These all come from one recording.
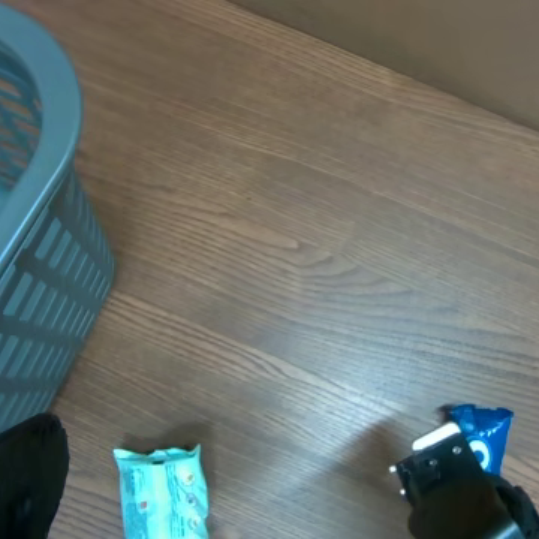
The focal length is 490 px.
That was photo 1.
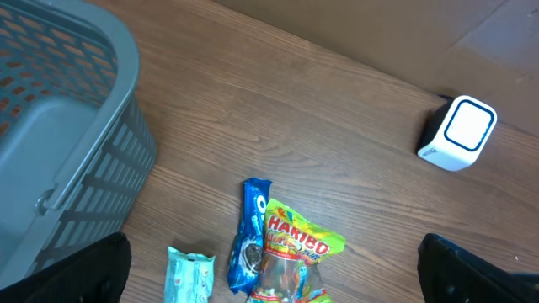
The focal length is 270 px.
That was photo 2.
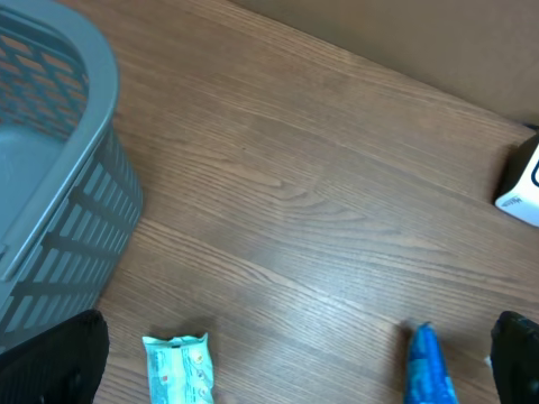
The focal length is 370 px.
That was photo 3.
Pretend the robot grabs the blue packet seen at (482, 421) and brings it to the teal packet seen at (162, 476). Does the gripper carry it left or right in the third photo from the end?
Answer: left
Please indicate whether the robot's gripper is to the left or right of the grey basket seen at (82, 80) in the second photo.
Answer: right
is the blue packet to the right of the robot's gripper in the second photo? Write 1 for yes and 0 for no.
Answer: 0
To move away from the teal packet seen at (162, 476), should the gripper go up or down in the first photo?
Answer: up
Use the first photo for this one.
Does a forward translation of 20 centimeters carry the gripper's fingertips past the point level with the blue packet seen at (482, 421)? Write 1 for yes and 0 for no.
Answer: 0
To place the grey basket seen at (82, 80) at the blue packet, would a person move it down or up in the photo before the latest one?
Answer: down
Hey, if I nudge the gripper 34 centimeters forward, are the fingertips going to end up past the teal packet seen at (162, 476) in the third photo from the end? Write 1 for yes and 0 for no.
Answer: 1
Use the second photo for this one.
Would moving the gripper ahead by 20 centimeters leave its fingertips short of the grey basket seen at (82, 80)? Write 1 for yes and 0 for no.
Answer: 1
